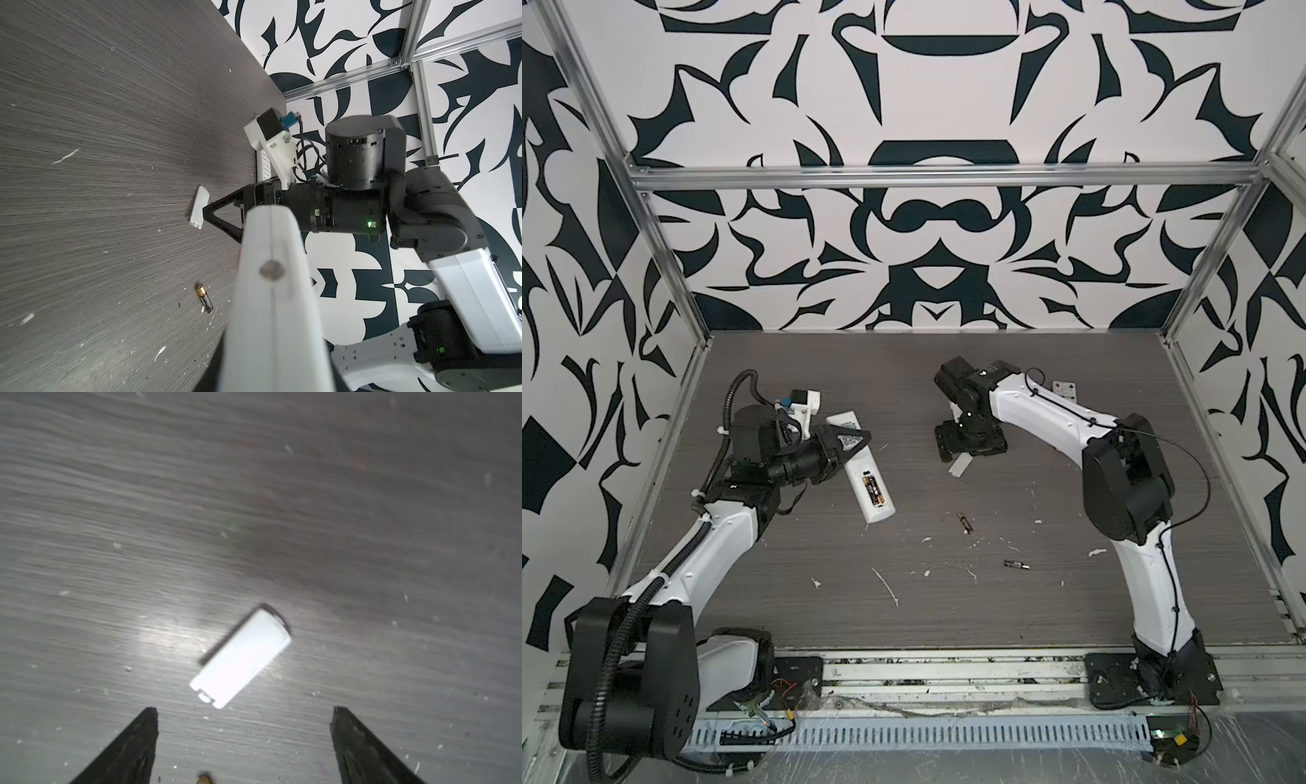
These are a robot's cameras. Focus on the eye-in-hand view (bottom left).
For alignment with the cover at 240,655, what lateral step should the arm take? 2 millimetres left.
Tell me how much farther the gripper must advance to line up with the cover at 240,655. Roughly 36 millimetres.
